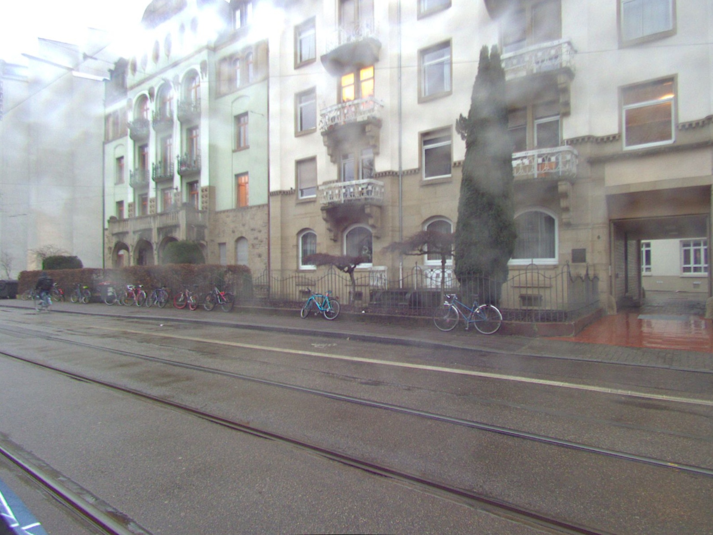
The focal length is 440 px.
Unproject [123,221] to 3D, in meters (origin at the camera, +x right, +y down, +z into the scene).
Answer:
(-15.93, -3.02, 29.98)

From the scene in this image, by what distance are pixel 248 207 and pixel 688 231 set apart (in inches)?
865

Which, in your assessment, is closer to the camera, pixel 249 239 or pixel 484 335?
pixel 484 335

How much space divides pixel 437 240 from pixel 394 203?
6536 millimetres

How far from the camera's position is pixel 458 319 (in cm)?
1141

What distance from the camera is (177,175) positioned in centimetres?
2897

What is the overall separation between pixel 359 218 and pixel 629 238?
40.7 ft

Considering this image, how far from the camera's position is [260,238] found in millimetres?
24859

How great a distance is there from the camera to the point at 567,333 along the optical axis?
10423mm

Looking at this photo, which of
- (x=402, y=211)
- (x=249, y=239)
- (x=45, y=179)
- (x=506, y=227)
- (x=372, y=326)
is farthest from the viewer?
(x=45, y=179)

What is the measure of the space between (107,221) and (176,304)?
70.6 ft

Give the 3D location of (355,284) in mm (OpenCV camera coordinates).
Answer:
(-53, 658, 17796)

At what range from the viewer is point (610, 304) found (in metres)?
14.7

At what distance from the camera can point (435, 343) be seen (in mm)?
9958

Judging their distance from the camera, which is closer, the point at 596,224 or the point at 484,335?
the point at 484,335

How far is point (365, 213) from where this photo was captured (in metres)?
20.3

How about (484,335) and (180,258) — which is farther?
(180,258)

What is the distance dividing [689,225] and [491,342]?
13140 mm

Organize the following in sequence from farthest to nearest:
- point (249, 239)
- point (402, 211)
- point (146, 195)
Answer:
point (146, 195), point (249, 239), point (402, 211)

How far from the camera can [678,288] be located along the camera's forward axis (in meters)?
33.1

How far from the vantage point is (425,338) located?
10.6 m

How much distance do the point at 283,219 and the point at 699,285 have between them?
1165 inches

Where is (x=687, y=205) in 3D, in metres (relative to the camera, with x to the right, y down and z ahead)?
(10.37, -1.89, 14.15)
